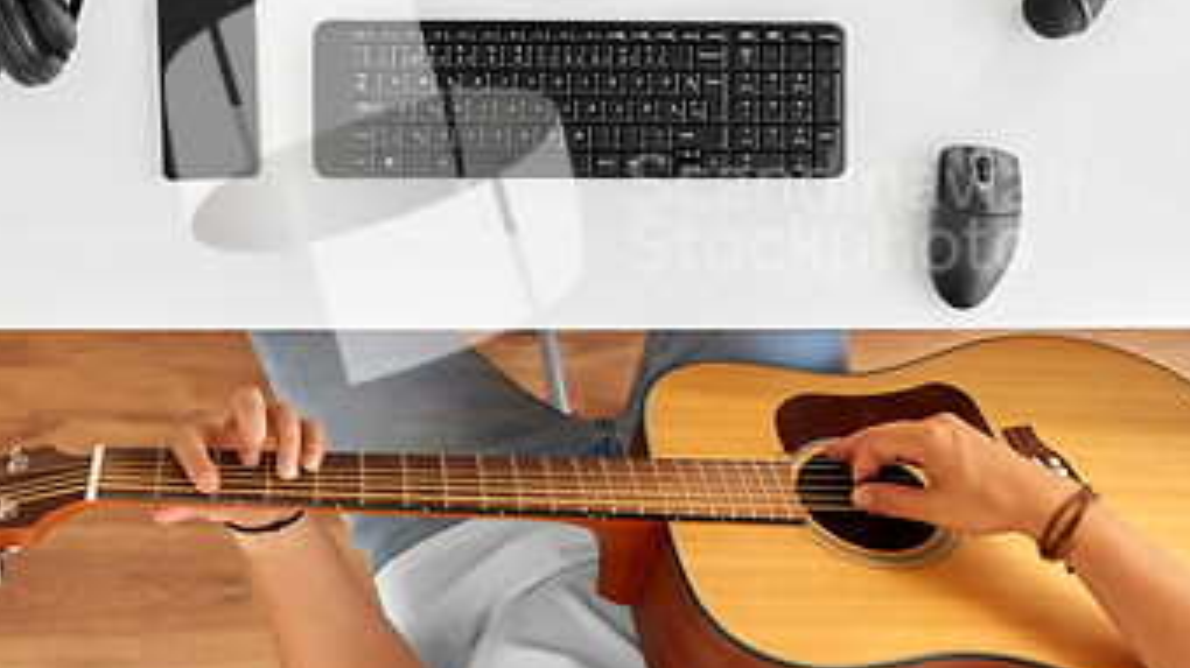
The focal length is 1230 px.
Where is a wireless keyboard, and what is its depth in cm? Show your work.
Location: (572, 99)
Edge pixels: (313, 99), (838, 99)
Span in pixels = 838 − 313 = 525 px
Physical span ≈ 35.3 cm
Depth = focal length × physical span ÷ span in pixels = 1230 × 35.3 ÷ 525 = 82.7 cm
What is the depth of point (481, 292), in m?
0.83
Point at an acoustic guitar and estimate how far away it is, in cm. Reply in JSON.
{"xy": [796, 550], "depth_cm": 84.9}
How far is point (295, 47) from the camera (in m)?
0.84
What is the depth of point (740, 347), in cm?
98.3
